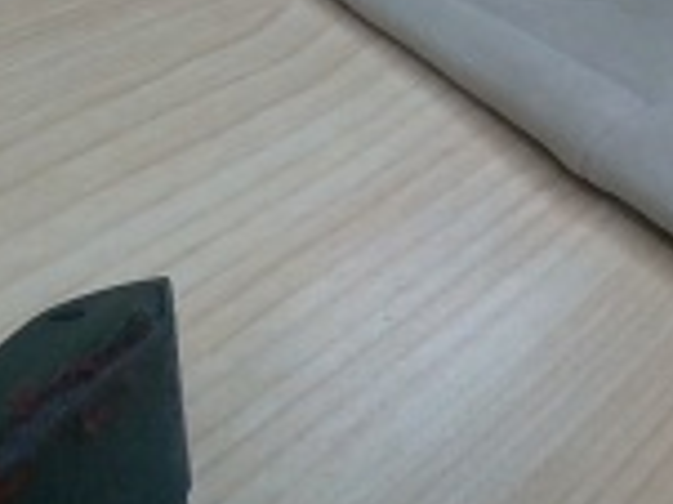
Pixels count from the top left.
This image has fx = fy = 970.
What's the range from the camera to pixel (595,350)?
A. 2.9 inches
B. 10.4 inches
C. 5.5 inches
C
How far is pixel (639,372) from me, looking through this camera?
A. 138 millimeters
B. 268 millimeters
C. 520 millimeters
A
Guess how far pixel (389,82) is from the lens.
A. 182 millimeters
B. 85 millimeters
A
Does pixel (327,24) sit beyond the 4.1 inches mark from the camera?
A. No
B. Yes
B
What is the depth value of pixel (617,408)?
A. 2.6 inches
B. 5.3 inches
B
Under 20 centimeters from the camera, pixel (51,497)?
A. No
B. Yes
B
